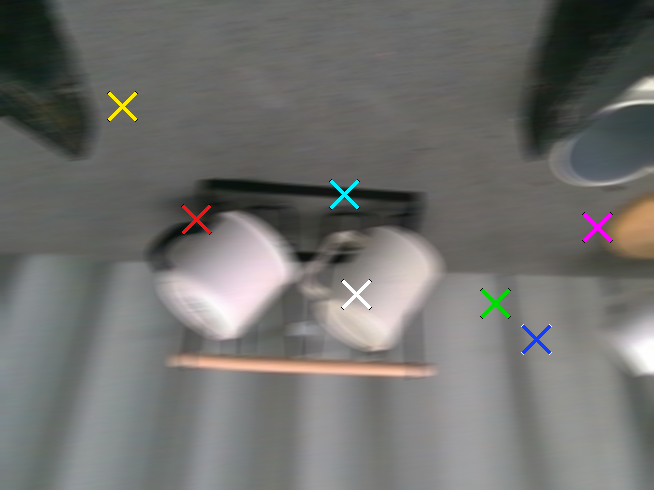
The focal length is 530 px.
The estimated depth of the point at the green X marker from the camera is 679 mm.
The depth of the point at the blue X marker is 635 mm.
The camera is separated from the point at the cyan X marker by 551 mm.
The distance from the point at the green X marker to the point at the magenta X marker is 160 mm.
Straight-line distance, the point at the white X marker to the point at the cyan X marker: 126 mm.
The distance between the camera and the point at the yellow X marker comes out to 475 mm.
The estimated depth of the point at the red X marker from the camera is 615 mm.
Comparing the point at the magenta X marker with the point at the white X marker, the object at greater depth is the point at the magenta X marker.
